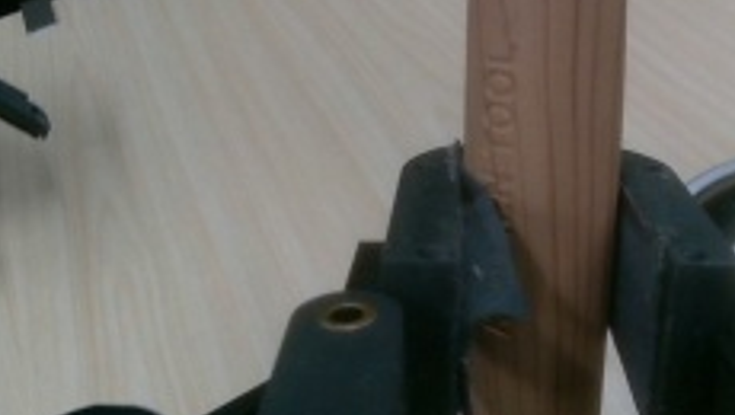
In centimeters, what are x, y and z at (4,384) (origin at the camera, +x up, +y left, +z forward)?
(-7.4, 15.2, 32.4)

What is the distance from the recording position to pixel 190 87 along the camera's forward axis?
1.420 ft

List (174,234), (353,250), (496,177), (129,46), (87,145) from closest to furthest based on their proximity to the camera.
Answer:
(496,177) < (353,250) < (174,234) < (87,145) < (129,46)

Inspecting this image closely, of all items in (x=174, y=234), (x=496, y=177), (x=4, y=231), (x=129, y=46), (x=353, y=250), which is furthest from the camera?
(x=129, y=46)

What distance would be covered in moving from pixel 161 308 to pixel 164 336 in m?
0.016

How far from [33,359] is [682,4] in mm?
381

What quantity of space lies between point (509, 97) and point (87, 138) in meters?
0.382

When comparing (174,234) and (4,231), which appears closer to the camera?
(174,234)

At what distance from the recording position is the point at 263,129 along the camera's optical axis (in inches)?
15.45

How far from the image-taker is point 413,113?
1.229 ft

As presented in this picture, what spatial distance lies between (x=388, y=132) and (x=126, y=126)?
0.158 meters

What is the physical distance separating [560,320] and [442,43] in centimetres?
34.0

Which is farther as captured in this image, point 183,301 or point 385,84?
point 385,84

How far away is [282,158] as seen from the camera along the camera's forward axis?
376 millimetres

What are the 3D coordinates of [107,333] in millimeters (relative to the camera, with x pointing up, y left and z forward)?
(-55, 113, 329)

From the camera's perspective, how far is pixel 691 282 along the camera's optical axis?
0.069 meters

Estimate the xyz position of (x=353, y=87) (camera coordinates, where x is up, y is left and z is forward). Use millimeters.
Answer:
(69, 7, 398)

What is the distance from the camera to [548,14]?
7.8 centimetres

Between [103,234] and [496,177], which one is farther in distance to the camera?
[103,234]

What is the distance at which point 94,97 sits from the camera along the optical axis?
1.467 ft

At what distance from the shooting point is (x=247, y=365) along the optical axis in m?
0.301

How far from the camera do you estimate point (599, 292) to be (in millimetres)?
87
